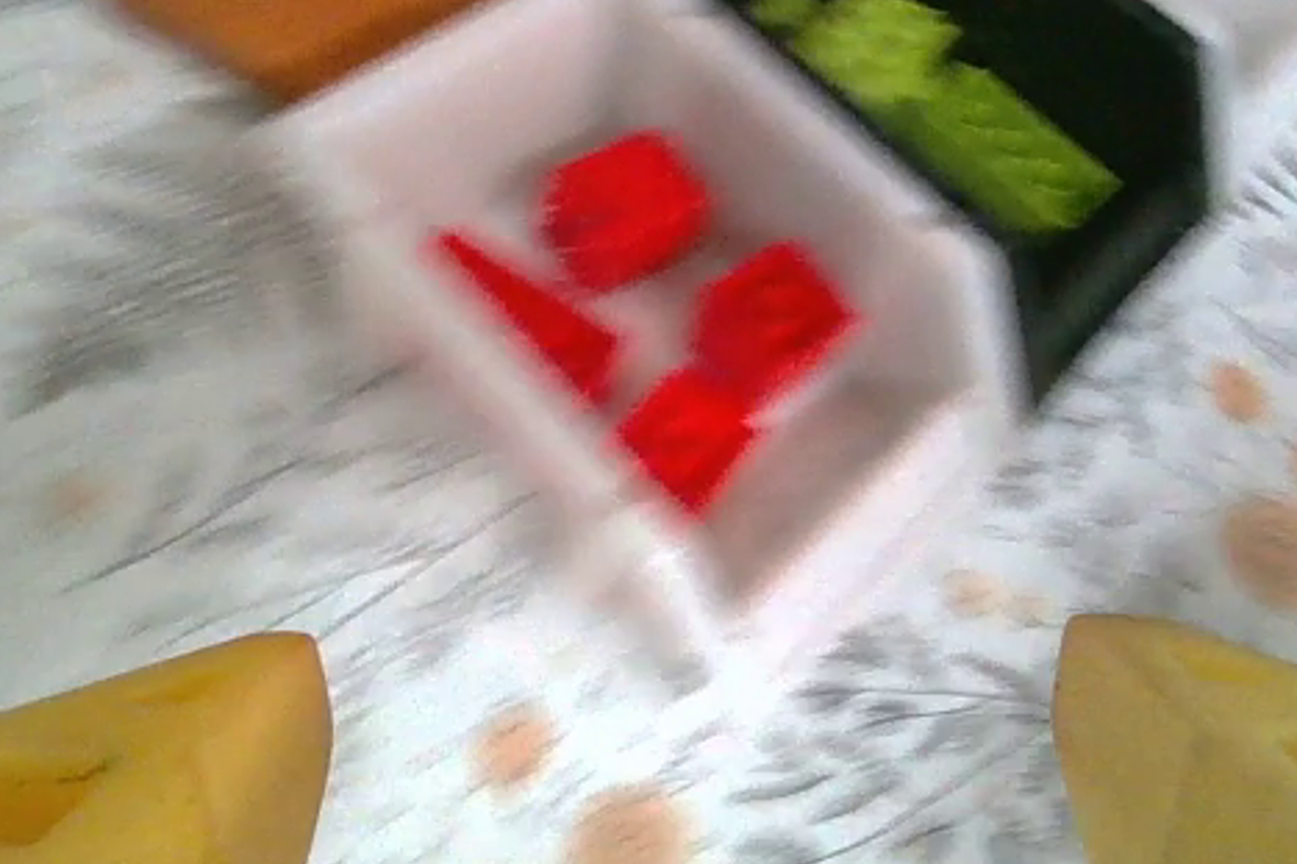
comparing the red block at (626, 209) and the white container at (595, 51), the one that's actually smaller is the red block.
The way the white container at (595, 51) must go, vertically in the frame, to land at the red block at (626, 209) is down.
